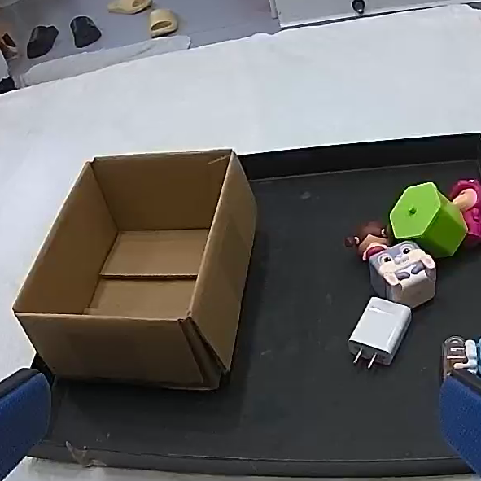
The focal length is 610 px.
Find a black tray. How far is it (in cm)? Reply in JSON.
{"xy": [291, 423], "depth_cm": 44.8}
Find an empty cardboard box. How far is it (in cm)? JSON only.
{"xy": [143, 268], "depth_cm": 58.9}
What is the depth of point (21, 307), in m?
0.47
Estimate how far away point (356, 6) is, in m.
1.80
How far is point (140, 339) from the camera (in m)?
0.43
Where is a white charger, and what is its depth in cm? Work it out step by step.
Pixel: (379, 333)
Edges: (365, 364), (392, 302)
Size in the image = sqrt((392 - 365)^2 + (364 - 302)^2) = 68 px
Physical size: about 5.5 cm
Distance from the camera = focal length * physical size / size in the image = 610 * 5.5 / 68 = 49.3 cm
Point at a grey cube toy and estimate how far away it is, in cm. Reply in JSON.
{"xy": [404, 276], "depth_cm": 47.6}
